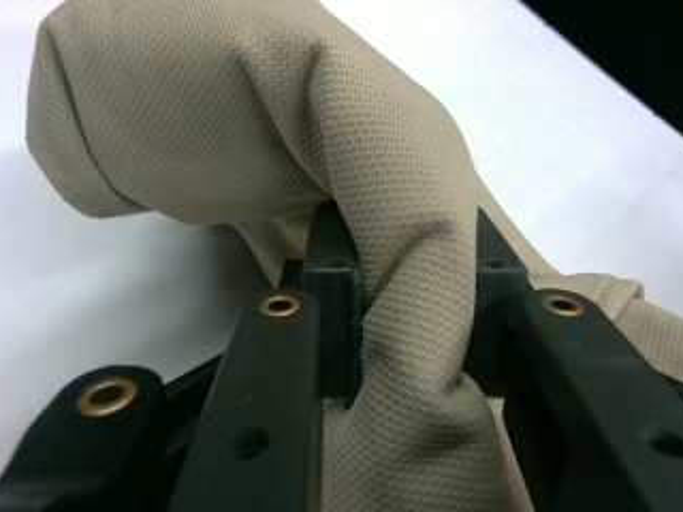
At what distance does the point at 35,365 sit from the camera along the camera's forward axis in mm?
126

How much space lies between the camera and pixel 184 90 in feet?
0.314

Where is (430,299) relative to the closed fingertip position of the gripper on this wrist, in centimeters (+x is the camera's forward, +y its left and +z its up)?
(-3.2, 0.0, -0.1)

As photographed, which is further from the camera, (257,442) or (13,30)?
(13,30)

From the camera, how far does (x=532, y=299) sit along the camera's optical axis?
0.078m

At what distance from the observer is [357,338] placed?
8.6 cm

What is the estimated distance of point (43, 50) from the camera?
9.9 centimetres

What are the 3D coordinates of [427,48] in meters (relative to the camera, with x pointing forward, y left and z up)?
(0.316, -0.060, 0.144)

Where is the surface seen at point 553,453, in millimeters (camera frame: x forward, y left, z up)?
(66, -31, -29)

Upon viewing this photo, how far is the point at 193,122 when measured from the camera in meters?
0.099

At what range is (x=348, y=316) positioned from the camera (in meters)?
0.083

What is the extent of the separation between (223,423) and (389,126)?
58mm

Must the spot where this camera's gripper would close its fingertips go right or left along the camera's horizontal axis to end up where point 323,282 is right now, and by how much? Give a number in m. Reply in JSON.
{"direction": "left", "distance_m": 0.019}

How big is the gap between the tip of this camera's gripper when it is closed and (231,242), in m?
0.082

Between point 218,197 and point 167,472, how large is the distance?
6.1cm

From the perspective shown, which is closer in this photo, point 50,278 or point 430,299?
point 430,299

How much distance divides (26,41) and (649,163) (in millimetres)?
384

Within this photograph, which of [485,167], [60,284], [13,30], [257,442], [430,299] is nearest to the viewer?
[257,442]

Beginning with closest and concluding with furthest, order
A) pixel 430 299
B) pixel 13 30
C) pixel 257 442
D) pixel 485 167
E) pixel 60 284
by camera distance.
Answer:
pixel 257 442, pixel 430 299, pixel 60 284, pixel 13 30, pixel 485 167

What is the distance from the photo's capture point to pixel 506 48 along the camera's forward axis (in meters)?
0.366

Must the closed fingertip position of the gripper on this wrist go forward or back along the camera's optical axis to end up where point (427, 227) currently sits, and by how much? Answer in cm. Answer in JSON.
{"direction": "back", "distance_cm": 2.9}

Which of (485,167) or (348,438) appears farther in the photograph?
(485,167)

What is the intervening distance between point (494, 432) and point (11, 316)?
0.129m

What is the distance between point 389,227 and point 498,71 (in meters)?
0.301

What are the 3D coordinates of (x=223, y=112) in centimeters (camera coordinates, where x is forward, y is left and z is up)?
(9.7, 2.5, 3.0)

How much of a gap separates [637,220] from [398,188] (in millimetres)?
258

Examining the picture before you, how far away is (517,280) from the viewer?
84mm
